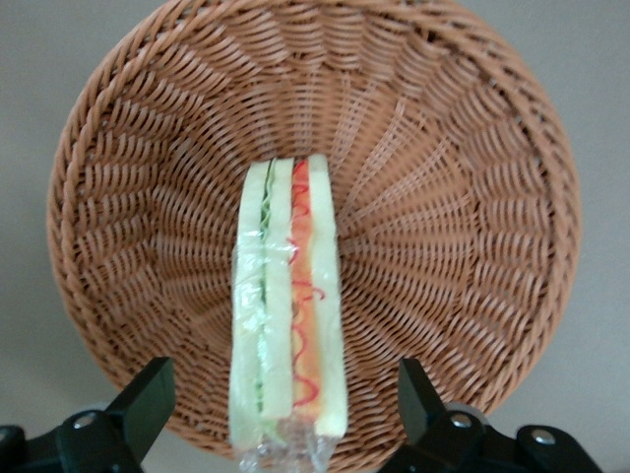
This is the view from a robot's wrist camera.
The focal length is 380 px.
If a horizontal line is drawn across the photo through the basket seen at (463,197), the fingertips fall below it.
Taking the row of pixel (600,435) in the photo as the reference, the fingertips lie above it.
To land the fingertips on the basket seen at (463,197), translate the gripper 10.5 cm to the right, 6.6 cm up and 8.9 cm forward.
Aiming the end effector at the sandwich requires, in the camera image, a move up.
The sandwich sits 17.5 cm from the camera.
